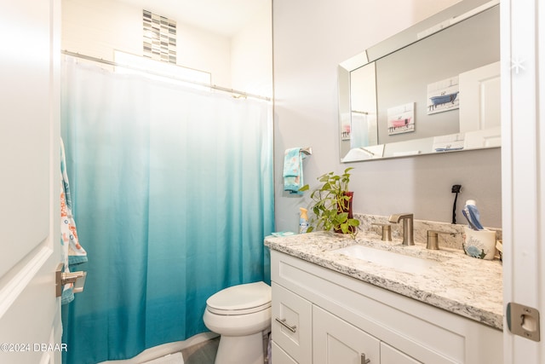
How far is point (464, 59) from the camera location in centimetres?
98

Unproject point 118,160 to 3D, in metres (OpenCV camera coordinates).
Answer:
(-0.92, -0.13, 1.44)

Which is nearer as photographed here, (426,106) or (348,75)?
(426,106)

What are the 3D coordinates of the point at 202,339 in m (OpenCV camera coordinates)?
(-0.51, 1.13, 1.73)

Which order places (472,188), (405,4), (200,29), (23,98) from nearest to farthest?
1. (23,98)
2. (472,188)
3. (405,4)
4. (200,29)

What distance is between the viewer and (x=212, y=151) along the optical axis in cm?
175

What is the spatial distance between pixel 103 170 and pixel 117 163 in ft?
0.26

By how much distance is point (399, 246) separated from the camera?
3.47 feet

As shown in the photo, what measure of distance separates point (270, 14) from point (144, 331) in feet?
8.54

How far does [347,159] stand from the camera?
4.66 feet

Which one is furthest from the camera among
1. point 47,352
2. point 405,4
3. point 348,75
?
point 348,75

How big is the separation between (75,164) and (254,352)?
4.83ft

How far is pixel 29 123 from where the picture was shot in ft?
1.23

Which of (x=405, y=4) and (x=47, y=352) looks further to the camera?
(x=405, y=4)

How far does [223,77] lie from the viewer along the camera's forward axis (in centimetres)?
269

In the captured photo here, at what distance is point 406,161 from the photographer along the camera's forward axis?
1167mm

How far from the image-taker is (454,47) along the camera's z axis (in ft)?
3.31

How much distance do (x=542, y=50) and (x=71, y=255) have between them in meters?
1.66

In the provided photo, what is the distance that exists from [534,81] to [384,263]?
88 cm

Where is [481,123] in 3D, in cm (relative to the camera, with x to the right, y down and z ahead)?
(81, -23, 93)

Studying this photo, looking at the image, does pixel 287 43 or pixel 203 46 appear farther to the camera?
pixel 203 46

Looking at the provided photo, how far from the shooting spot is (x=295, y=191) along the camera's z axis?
1.76 meters

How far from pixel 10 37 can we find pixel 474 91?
1.31m
